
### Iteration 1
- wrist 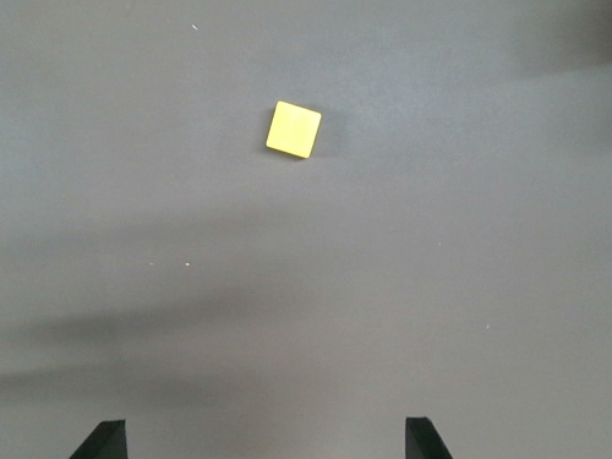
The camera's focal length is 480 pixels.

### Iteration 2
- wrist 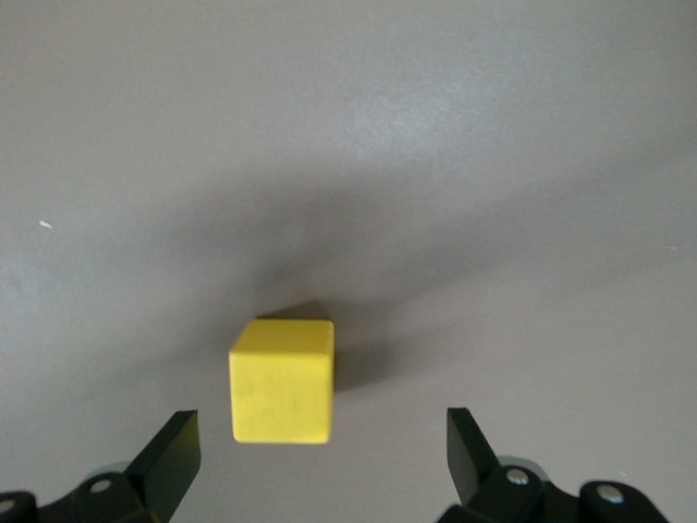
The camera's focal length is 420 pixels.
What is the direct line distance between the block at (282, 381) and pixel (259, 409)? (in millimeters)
19
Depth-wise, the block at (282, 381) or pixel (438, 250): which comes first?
block at (282, 381)
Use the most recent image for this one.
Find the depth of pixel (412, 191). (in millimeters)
234
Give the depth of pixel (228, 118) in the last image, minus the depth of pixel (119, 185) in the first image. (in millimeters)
-345
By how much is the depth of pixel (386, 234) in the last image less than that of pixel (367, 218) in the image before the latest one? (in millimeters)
344
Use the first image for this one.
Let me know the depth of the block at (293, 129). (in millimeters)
520
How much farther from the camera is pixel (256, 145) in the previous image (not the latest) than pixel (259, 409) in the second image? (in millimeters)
357
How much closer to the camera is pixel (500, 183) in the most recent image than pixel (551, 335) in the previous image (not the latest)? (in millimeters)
380
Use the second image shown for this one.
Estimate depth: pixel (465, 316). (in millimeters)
250
